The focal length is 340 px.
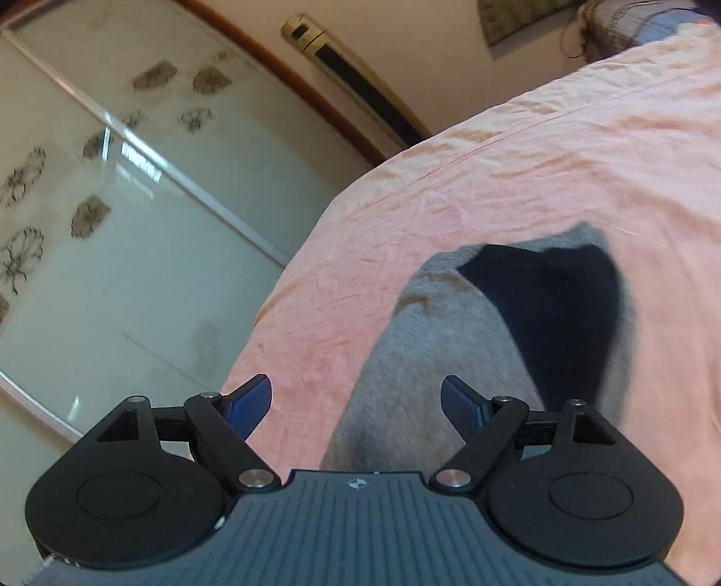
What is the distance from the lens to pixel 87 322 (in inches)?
24.51

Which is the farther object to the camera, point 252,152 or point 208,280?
point 252,152

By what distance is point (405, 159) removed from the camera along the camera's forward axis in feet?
2.026

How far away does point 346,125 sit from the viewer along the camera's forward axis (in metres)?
1.385

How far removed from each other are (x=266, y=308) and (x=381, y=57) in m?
1.074

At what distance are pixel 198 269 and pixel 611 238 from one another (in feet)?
2.978

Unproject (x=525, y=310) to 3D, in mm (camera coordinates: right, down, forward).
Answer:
(119, 6, 214)

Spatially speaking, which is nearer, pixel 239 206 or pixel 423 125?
pixel 239 206

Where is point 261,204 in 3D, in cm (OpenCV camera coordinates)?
(-31.3, -32.6, 106.0)

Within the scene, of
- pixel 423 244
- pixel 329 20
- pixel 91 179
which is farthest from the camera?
pixel 329 20

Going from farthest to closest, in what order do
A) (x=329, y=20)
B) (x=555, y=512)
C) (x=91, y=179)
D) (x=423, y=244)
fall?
(x=329, y=20)
(x=91, y=179)
(x=423, y=244)
(x=555, y=512)

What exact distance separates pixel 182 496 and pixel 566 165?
38.1 cm

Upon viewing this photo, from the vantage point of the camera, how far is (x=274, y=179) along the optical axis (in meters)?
1.125

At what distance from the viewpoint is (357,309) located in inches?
16.25

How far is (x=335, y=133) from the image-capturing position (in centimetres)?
140.7

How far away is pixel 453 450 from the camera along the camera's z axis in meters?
0.166

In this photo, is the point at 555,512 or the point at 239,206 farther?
the point at 239,206

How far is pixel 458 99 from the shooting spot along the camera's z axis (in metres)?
1.102

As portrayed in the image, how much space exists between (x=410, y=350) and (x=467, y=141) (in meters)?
0.394

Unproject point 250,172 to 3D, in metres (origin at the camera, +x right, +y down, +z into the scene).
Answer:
(-0.361, -0.445, 1.060)

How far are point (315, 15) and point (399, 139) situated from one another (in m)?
0.637

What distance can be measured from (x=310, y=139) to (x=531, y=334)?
4.398 feet

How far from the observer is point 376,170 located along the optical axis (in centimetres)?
70.7
